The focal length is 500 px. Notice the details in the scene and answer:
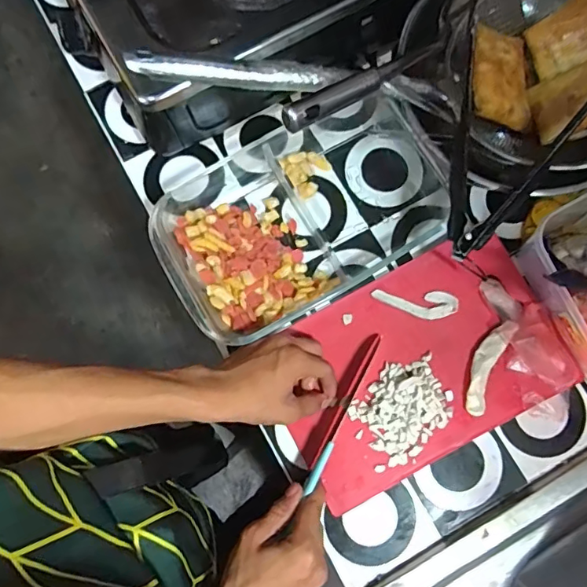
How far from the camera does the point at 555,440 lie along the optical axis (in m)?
0.474

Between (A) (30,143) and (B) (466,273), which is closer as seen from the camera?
(B) (466,273)

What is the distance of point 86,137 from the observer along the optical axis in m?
1.527

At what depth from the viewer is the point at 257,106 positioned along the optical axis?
0.542 meters

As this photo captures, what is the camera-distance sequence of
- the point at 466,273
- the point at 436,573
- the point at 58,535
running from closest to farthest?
the point at 58,535 < the point at 436,573 < the point at 466,273

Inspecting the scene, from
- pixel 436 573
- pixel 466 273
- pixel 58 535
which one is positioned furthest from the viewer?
pixel 466 273

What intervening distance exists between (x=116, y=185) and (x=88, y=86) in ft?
2.985

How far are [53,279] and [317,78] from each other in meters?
1.235

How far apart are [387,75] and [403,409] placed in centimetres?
30.8

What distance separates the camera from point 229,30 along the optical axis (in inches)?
18.19

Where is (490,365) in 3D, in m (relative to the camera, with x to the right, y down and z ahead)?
(0.191, 0.070, 0.473)

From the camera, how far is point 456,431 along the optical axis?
18.68 inches

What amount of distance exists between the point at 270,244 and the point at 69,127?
1.269m

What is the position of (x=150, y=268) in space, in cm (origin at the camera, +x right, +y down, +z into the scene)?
(-38.5, -6.7, 140.4)

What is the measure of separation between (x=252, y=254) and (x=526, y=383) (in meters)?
0.298

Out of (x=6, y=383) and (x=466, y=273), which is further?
(x=466, y=273)

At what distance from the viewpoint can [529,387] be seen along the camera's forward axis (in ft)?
1.550

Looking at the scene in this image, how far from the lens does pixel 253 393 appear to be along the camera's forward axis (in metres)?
0.422

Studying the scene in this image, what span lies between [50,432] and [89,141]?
1351 millimetres

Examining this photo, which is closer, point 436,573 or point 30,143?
point 436,573

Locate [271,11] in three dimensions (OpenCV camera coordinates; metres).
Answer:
(-0.019, -0.256, 0.470)

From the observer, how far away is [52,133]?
154.0cm

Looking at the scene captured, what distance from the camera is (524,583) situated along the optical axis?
1.645 feet
